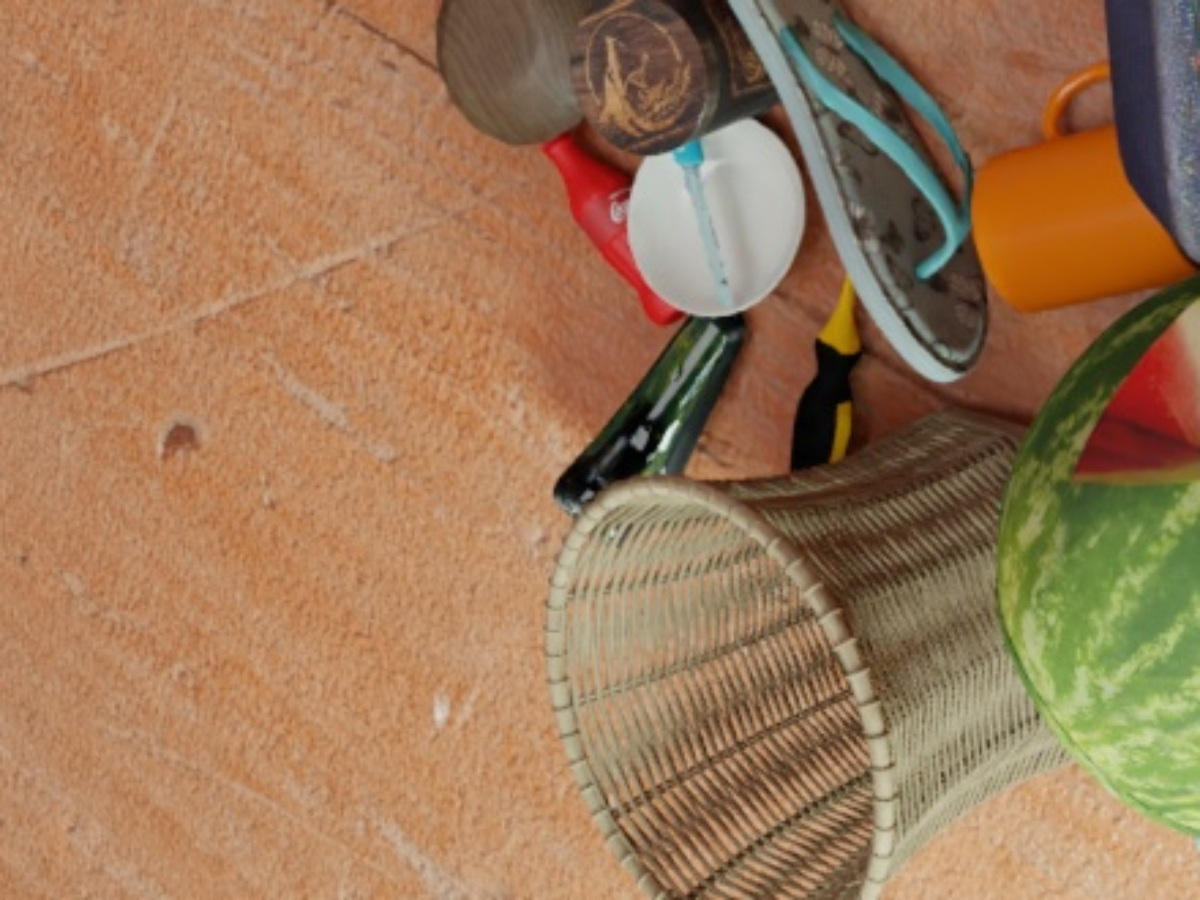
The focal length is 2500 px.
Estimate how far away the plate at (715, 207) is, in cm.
128.8
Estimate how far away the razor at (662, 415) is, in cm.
132.8
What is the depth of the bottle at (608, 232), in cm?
132.8
